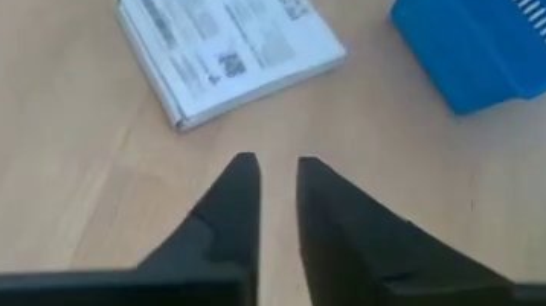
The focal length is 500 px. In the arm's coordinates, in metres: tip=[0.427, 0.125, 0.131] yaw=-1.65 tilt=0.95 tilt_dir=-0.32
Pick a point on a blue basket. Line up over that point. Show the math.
Blue basket: at (507, 17)
Spot straight below the gripper: (161, 297)
Offset right in the picture ~ 0.260 m
Offset up in the picture ~ 0.227 m
Picture right, in the arm's axes = (cos(yaw), sin(yaw)) = (cos(-1.65), sin(-1.65)) = (-0.079, -0.997)
Picture up, in the arm's axes = (-sin(yaw), cos(yaw)) = (0.997, -0.079)
Move = offset right * picture right + offset up * picture up = 0.260 * (-0.079, -0.997) + 0.227 * (0.997, -0.079) = (0.206, -0.277) m
New position = tip + move = (0.427, 0.125) + (0.206, -0.277) = (0.633, -0.152) m
Length of the move = sqrt(0.206**2 + (-0.277)**2) = 0.345 m
Lined up to begin with (within 0.02 m)? 0.345 >= 0.02, so no
